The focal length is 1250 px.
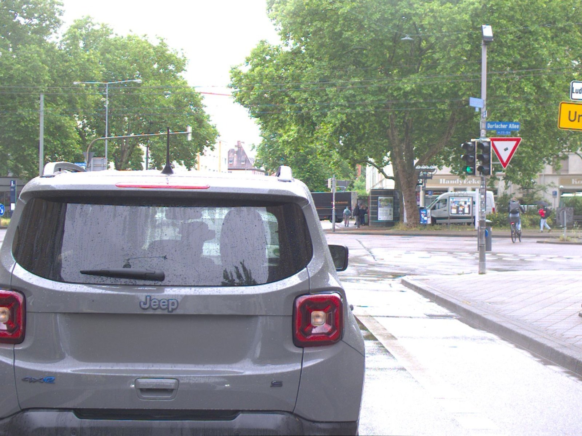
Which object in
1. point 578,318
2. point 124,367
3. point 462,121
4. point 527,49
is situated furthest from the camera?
point 462,121

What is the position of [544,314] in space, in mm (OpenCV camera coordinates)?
(3363, 1272, 16516)

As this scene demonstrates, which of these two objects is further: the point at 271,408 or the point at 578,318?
the point at 578,318

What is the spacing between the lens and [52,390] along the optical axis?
4912 mm

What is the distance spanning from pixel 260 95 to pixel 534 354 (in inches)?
2399

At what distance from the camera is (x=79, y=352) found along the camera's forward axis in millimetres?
4949

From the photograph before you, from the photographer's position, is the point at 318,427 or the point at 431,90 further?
the point at 431,90

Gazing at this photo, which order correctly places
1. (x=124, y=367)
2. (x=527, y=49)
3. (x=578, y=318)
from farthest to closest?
(x=527, y=49) > (x=578, y=318) > (x=124, y=367)

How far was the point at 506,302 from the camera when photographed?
19.2 metres

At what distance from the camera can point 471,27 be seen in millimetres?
67715

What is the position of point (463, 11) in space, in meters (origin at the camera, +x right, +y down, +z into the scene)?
(9.40, -11.20, 67.75)

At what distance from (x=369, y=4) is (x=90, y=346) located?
217 ft

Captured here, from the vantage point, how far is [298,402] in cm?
501

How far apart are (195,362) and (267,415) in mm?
354

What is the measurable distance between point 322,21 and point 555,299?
55345 mm

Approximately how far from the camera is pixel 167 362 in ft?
16.2

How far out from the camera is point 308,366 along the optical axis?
16.6 feet

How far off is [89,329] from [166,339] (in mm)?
307

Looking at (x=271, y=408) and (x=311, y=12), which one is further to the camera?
(x=311, y=12)

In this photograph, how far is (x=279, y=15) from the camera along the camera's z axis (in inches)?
2925

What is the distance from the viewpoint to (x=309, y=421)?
4990 mm

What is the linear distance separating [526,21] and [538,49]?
1825mm

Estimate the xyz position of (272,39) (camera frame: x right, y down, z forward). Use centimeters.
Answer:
(-113, -1098, 7699)
